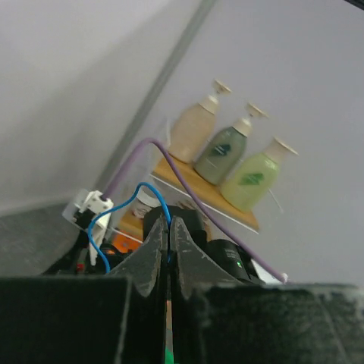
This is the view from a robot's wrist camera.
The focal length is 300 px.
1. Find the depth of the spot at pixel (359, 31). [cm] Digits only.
73.9
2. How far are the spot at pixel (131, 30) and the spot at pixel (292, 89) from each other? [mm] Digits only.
457
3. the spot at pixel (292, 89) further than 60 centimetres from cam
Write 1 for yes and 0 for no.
1
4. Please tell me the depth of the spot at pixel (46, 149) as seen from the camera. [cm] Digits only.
82.6
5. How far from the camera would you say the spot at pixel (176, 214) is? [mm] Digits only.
324
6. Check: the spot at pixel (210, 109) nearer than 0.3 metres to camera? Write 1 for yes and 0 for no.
0
